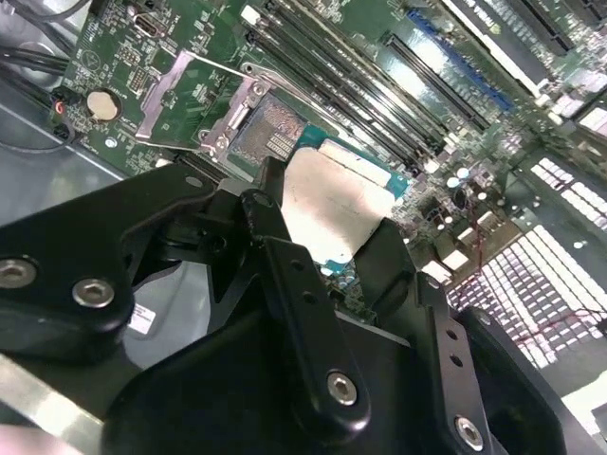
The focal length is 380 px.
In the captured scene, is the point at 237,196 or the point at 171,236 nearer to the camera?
the point at 171,236

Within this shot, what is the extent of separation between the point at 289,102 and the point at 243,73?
0.116 ft

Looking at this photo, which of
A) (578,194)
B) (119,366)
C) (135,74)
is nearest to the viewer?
(119,366)

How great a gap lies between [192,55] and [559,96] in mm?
231

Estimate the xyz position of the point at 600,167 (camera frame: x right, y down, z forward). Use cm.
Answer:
(15.9, -3.1, 19.8)

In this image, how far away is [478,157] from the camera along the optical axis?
0.883 feet

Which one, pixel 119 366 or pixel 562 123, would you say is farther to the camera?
pixel 562 123

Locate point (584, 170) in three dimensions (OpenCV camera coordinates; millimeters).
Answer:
(161, -31, 212)

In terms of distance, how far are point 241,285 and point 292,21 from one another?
18.8 centimetres

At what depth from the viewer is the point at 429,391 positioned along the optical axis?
77 millimetres

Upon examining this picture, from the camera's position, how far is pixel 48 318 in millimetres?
55

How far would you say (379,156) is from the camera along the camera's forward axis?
0.272 metres

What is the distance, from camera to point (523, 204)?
269 millimetres

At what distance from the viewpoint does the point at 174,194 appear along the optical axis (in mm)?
99

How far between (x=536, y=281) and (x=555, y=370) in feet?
0.203

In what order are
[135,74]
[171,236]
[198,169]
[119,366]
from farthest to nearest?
[198,169], [135,74], [171,236], [119,366]

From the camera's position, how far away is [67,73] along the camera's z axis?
0.248 meters

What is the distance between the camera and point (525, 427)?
0.089m

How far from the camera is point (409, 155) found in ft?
0.876

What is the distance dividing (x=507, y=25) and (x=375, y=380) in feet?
0.549

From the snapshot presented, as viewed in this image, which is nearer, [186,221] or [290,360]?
[290,360]

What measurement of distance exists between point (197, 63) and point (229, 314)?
0.653 feet

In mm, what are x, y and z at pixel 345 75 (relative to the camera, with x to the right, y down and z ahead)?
(28, -96, 241)
